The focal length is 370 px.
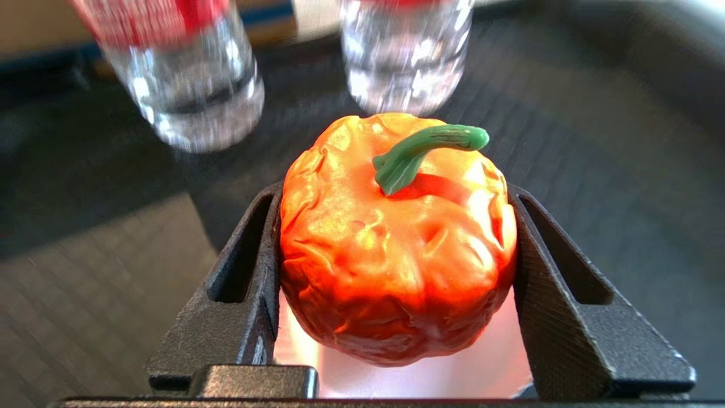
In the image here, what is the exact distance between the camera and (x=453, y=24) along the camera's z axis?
20.0 centimetres

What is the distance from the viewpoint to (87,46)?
0.856 feet

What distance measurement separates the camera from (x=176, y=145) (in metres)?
0.22

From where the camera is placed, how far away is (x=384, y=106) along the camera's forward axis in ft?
0.74

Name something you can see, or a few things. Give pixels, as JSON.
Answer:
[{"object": "wrinkled orange-red fruit", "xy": [397, 254]}]
